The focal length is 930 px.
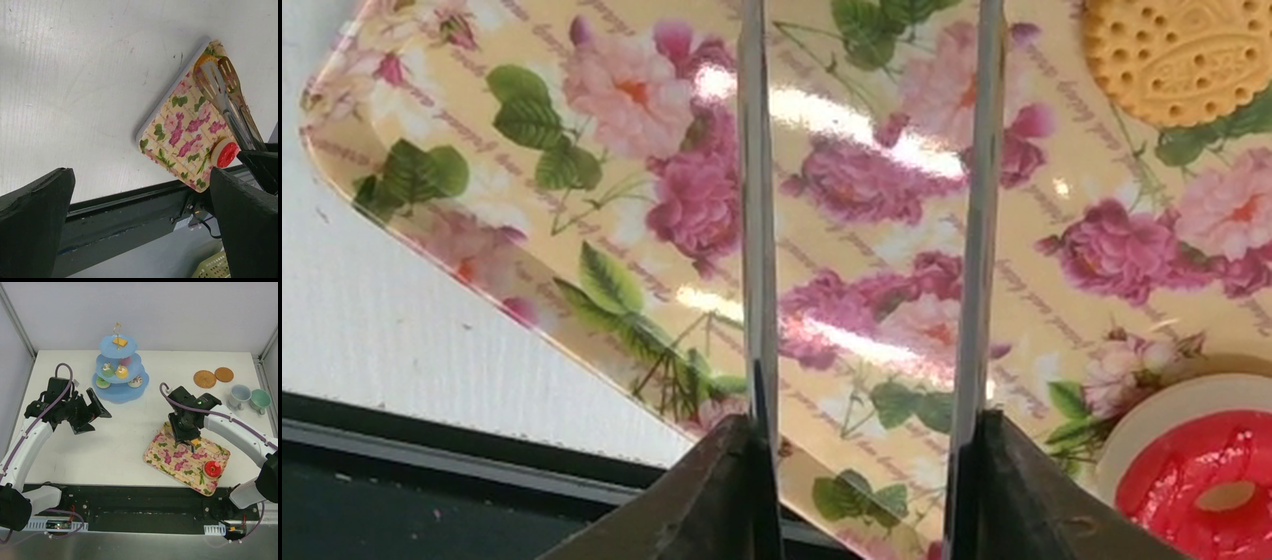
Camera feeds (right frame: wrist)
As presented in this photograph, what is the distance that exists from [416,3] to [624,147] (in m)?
0.057

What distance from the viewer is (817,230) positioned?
253mm

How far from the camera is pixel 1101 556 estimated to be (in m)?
0.084

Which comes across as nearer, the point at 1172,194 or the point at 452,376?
the point at 1172,194

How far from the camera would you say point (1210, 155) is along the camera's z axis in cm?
22.9

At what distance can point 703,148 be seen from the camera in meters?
0.244

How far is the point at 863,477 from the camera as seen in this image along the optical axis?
30.1 centimetres

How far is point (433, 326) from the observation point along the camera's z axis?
11.41 inches

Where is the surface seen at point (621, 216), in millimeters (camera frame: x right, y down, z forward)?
(-41, -17, 258)

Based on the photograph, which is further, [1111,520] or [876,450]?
[876,450]

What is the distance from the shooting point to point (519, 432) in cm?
31.0

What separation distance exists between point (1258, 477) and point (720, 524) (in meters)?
0.200

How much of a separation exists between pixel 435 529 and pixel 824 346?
169 mm

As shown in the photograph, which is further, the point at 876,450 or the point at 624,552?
the point at 876,450

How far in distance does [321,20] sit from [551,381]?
117 millimetres

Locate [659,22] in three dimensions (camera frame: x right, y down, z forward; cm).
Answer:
(-2.7, -6.1, 22.8)

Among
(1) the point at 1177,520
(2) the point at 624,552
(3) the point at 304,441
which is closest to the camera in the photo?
(2) the point at 624,552

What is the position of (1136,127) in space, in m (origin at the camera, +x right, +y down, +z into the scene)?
(0.091, -0.038, 0.227)

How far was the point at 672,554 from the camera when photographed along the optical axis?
0.089 m

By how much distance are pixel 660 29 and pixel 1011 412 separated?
0.151 meters

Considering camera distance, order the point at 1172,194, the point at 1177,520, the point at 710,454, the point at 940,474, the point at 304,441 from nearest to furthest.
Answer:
the point at 710,454 → the point at 1172,194 → the point at 1177,520 → the point at 940,474 → the point at 304,441

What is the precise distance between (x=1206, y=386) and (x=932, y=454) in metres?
0.087

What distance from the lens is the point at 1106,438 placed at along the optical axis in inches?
11.08
